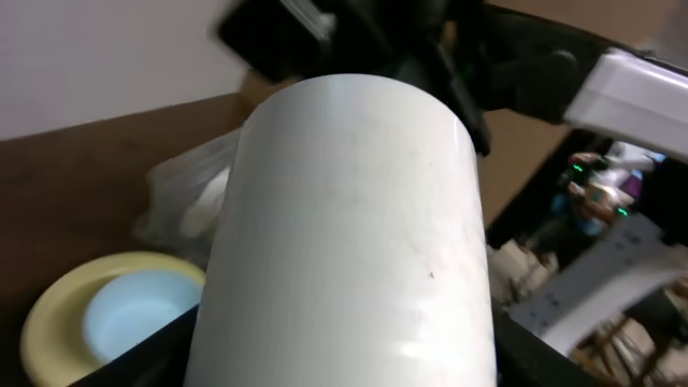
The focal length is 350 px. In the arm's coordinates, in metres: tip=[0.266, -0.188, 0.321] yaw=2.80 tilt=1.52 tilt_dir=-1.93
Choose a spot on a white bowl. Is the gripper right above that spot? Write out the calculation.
White bowl: at (146, 297)
Spot straight below the gripper: (343, 317)
Gap right in the image ≈ -0.109 m
Gap up in the image ≈ 0.225 m
Image right, in the arm's axes = (cos(yaw), sin(yaw)) = (cos(2.80), sin(2.80)) = (-0.942, 0.335)
Image up, in the arm's axes = (-sin(yaw), cos(yaw)) = (-0.335, -0.942)
Move = gap right × image right + gap up × image up = -0.109 × (-0.942, 0.335) + 0.225 × (-0.335, -0.942) = (0.027, -0.248) m
Target = tip + move = (0.266, -0.188) + (0.027, -0.248) = (0.293, -0.436) m
Distance to move = √(0.027² + (-0.248)²) = 0.249 m
Lined up (within 0.02 m)? 0.249 ≥ 0.02, so no
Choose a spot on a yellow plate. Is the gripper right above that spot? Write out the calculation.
Yellow plate: at (58, 360)
Spot straight below the gripper: (343, 317)
Gap right in the image ≈ -0.144 m
Gap up in the image ≈ 0.137 m (measured parallel to the ground, though from here the point appears below the landing spot)
Image right, in the arm's axes = (cos(yaw), sin(yaw)) = (cos(2.80), sin(2.80)) = (-0.942, 0.335)
Image up, in the arm's axes = (-sin(yaw), cos(yaw)) = (-0.335, -0.942)
Move = gap right × image right + gap up × image up = -0.144 × (-0.942, 0.335) + 0.137 × (-0.335, -0.942) = (0.090, -0.177) m
Target = tip + move = (0.266, -0.188) + (0.090, -0.177) = (0.356, -0.365) m
Distance to move = √(0.090² + (-0.177)²) = 0.199 m
Lined up (within 0.02 m)? 0.199 ≥ 0.02, so no
